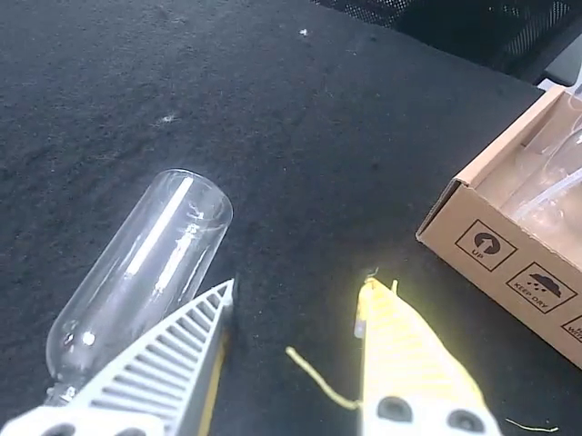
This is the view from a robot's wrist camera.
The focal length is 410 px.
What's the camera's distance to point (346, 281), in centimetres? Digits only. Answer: 21.3
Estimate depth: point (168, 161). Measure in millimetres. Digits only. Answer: 238
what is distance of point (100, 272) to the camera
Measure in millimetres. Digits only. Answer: 190
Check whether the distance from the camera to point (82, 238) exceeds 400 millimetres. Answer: No.
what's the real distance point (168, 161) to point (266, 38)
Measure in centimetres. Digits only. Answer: 14.9
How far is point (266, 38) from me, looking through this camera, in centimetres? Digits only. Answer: 32.7
